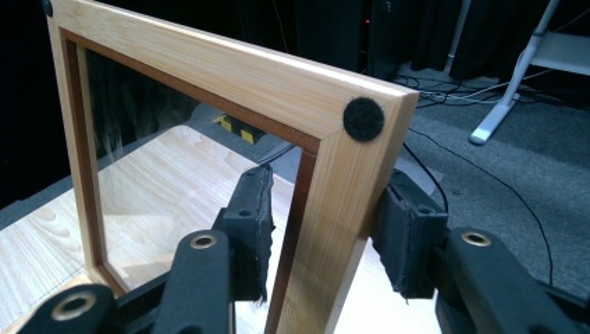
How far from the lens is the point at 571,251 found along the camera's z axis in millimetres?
1011

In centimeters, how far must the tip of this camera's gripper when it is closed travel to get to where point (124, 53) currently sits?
10.2

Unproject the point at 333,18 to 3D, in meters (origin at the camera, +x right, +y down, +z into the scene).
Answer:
(0.168, -0.643, 1.310)

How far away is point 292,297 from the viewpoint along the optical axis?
0.094 m

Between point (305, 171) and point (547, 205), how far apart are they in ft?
4.734

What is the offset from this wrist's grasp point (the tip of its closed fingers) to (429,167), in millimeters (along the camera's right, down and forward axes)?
(587, -3, 1221)

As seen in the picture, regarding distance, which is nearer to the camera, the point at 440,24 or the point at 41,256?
the point at 41,256

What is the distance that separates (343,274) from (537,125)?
6.016 ft

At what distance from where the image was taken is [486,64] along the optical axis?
5.816ft

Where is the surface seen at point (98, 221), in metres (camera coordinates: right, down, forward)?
(-0.159, 0.045, 0.244)

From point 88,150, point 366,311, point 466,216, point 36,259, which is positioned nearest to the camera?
point 88,150

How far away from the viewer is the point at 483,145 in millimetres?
1405

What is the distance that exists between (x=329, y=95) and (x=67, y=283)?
41.7cm

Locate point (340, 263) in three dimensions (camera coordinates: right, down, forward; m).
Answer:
(0.012, 0.026, 0.082)

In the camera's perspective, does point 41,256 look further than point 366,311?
Yes

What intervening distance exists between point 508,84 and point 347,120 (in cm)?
202.5

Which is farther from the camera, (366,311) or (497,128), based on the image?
(497,128)

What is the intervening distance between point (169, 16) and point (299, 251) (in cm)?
133.4

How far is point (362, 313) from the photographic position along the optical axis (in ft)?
0.989

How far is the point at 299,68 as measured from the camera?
0.242 ft

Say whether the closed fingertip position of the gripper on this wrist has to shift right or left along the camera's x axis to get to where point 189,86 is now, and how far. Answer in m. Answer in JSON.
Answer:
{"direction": "left", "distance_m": 0.043}

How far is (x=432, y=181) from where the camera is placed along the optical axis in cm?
127.7

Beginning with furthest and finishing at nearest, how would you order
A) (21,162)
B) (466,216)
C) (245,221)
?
(466,216) > (21,162) > (245,221)

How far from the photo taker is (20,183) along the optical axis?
0.976 m

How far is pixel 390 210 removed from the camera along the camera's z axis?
76 millimetres

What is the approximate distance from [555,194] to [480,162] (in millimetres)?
284

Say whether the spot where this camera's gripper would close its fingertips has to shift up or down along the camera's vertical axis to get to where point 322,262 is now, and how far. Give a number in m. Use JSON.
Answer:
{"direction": "down", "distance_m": 0.020}
